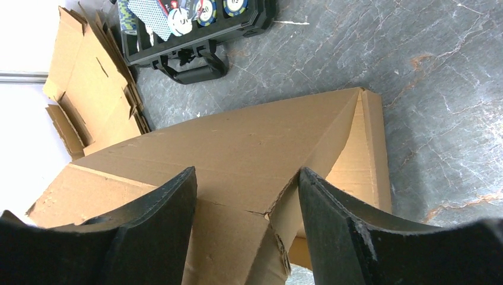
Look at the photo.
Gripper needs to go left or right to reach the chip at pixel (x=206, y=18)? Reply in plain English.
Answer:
It's left for the chip at pixel (x=206, y=18).
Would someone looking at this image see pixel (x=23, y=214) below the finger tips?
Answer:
Yes.
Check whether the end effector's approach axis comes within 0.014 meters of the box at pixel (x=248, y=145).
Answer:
No.
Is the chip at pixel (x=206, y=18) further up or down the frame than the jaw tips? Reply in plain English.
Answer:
In the frame, the chip at pixel (x=206, y=18) appears further up.
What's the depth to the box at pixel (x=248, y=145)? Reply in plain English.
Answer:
Approximately 0.200 meters.
